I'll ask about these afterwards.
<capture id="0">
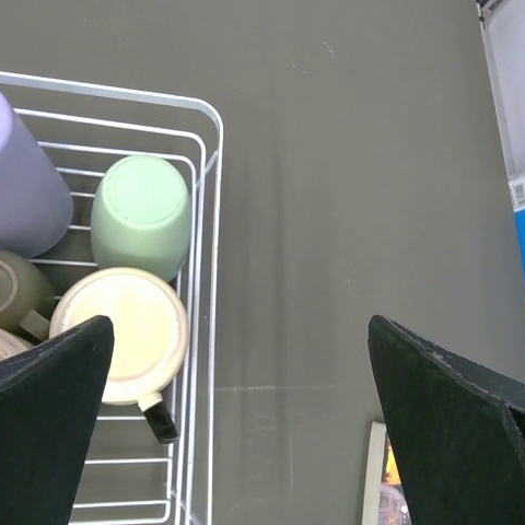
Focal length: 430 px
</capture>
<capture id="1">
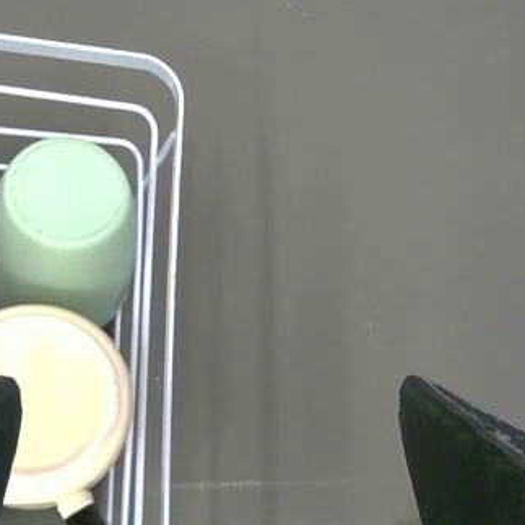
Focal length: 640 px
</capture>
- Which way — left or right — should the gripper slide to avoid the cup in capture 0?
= right
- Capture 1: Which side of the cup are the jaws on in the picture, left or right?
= right
